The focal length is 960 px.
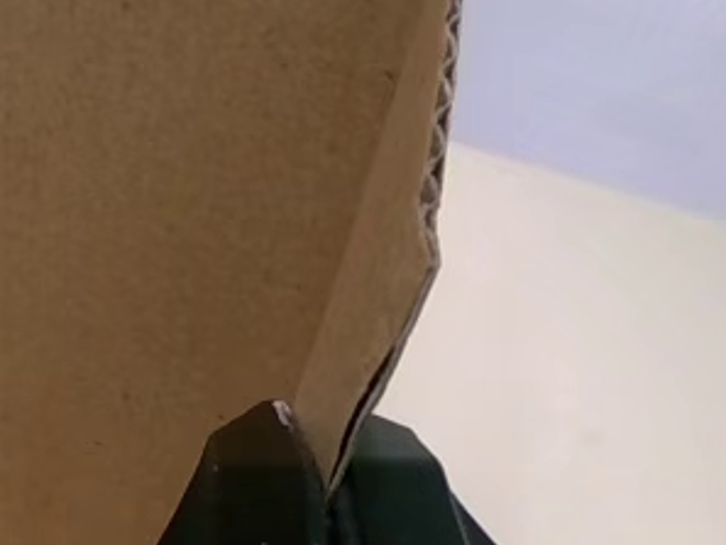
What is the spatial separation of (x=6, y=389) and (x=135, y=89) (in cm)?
5.6

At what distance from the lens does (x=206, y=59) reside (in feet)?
0.342

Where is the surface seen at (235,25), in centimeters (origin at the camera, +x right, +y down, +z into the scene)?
(-1.4, -2.6, 10.1)

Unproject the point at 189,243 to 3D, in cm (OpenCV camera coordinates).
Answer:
(-2.1, -0.4, 11.5)

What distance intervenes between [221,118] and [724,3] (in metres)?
0.526

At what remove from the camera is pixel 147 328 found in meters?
0.123

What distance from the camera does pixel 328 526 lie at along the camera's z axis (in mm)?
71

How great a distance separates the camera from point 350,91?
10.0 centimetres

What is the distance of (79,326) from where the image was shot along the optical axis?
0.418ft

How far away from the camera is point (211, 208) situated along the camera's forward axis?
0.367 ft

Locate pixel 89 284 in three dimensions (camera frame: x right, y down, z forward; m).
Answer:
(-0.036, 0.001, 0.123)

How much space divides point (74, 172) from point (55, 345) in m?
0.028

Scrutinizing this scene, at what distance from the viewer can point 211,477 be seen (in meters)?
0.073

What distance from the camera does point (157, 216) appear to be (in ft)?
0.377

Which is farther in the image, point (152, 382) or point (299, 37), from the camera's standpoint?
point (152, 382)

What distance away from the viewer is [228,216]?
0.111m

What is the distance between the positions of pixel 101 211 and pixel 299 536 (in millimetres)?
63

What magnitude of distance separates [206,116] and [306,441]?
43 mm
